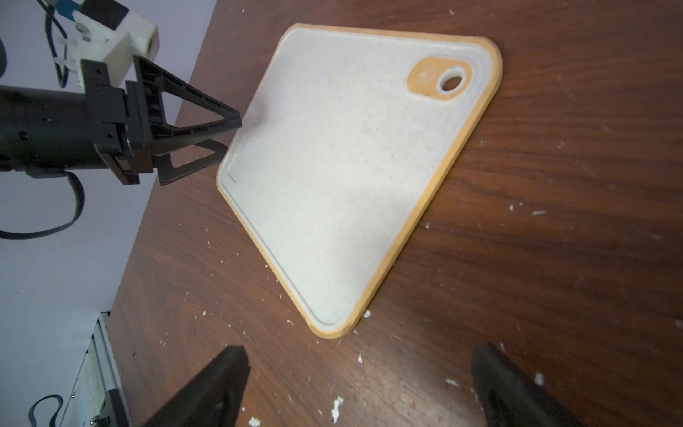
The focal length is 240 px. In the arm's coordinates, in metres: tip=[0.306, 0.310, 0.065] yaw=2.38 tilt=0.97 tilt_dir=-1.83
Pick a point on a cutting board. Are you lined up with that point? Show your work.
Cutting board: at (364, 113)
Going straight down, the gripper lands at: (400, 338)
Error right in the picture ≈ -0.017 m
Error up in the picture ≈ 0.147 m
Picture right, in the arm's axes = (cos(yaw), sin(yaw)) = (cos(2.38), sin(2.38)) = (-0.724, 0.690)
Picture up, in the arm's axes = (-sin(yaw), cos(yaw)) = (-0.690, -0.724)
Move = error right × picture right + error up × picture up = -0.017 × (-0.724, 0.690) + 0.147 × (-0.690, -0.724) = (-0.089, -0.118) m
Target = tip + move = (0.306, 0.310) + (-0.089, -0.118) = (0.217, 0.192) m
Distance to move = √((-0.089)² + (-0.118)²) = 0.148 m
Lined up (within 0.02 m)? 0.148 ≥ 0.02, so no
